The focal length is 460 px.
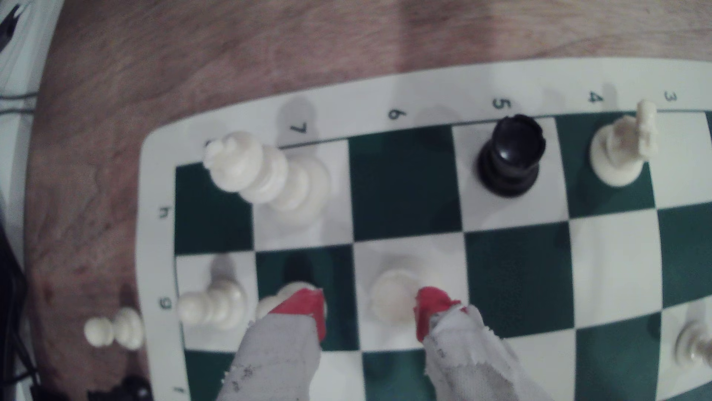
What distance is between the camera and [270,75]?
17.4cm

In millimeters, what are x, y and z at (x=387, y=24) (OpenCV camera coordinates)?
(5, -73, 168)

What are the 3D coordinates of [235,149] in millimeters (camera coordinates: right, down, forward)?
(-34, -15, 107)

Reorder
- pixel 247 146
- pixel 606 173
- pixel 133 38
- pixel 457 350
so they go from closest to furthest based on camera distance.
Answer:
1. pixel 457 350
2. pixel 247 146
3. pixel 606 173
4. pixel 133 38

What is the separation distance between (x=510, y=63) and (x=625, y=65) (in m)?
0.05

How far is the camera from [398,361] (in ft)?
0.49

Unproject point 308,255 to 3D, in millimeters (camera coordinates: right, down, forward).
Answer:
(-23, 16, 160)

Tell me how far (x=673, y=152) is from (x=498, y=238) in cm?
8.2

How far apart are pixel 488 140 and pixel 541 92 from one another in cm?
3.3

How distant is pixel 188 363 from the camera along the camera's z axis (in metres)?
0.16

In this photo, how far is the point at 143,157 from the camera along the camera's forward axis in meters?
0.18

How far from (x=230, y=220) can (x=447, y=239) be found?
8.1 cm

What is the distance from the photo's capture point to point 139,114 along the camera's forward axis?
0.19m

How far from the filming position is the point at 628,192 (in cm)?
14.2

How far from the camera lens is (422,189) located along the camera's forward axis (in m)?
0.16

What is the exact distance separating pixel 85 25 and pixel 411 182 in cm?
23.3

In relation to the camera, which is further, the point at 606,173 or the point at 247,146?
the point at 606,173

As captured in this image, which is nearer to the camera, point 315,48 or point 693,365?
point 693,365

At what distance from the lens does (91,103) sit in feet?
0.64

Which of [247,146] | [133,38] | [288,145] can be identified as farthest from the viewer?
[133,38]

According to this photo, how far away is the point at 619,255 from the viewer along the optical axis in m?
0.14

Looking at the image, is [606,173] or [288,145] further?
[288,145]

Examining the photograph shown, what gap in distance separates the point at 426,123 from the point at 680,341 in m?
0.13
